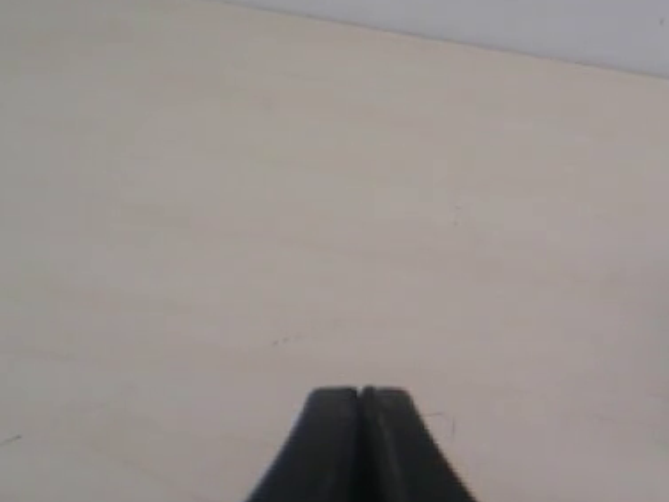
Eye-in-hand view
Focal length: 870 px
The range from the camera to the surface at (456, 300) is 41.7 cm.
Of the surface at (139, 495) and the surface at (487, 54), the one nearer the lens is the surface at (139, 495).
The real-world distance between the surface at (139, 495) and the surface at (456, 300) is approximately 17.5 cm.
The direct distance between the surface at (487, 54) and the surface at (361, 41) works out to 9.6 cm.
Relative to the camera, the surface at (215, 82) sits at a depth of 55.1 cm.
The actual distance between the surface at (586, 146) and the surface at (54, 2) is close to 37.3 cm.
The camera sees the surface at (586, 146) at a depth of 55.4 cm.
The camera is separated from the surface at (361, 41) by 62.9 cm.
